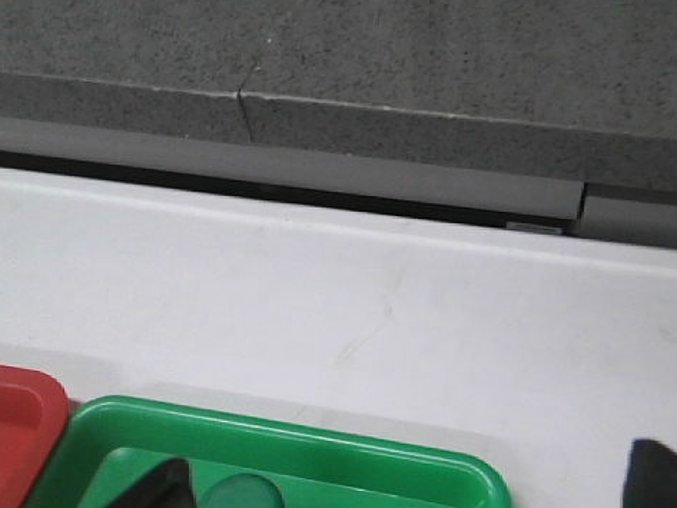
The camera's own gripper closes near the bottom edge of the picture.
How far does the TCP still need to travel forward to reach the level of the red tray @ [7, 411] in centimeters? Approx. 26.7 cm
right of the claw: the red tray? No
